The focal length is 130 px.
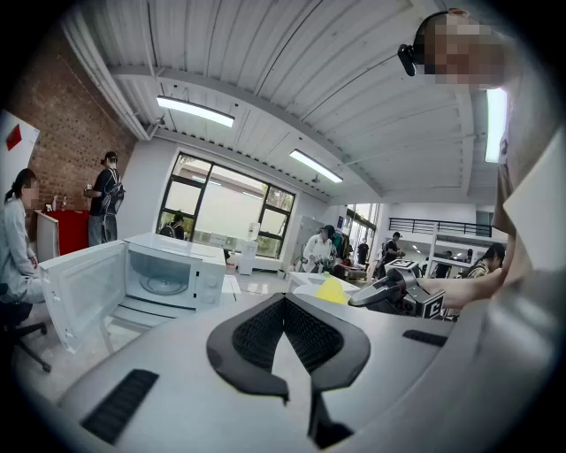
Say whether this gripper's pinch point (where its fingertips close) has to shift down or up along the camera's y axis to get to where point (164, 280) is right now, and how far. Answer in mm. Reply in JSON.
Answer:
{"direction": "down", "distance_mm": 221}

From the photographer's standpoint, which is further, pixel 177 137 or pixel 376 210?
pixel 376 210

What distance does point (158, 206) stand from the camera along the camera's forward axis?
8.056 ft

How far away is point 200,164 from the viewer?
301.0 cm

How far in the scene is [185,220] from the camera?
2933 mm

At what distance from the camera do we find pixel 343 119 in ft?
4.65

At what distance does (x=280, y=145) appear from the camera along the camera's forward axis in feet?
7.94

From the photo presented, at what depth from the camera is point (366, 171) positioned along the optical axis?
94.78 inches

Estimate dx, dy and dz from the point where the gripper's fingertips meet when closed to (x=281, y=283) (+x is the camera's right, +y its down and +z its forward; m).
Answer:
(-0.037, 1.367, 3.141)

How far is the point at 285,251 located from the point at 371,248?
4686 mm

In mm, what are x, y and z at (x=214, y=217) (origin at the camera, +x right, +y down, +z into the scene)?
(-1806, -280, 3308)

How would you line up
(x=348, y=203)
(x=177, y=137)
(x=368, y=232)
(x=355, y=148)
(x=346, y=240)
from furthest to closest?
(x=368, y=232)
(x=346, y=240)
(x=348, y=203)
(x=177, y=137)
(x=355, y=148)

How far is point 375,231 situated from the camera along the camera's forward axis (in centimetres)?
582.6

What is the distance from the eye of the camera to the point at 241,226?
12.065 ft

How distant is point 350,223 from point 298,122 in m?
4.52

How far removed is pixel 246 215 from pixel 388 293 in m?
3.75

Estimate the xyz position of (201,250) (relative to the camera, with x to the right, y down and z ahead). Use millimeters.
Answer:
(-403, 114, 597)

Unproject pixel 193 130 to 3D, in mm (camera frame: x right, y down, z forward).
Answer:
(-1994, -2173, 2260)

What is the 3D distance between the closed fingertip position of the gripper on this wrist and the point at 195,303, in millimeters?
586

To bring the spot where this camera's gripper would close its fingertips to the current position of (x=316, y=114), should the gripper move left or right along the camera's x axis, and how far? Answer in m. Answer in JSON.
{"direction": "right", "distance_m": 0.449}

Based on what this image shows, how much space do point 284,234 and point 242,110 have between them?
344.7 centimetres

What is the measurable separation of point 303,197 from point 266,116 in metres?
2.85

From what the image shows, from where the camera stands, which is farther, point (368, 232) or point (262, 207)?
point (368, 232)

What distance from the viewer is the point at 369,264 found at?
581.7cm

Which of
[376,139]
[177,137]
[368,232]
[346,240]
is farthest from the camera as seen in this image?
[368,232]

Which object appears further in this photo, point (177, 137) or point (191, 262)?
point (177, 137)

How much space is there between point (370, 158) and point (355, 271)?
3.40 m
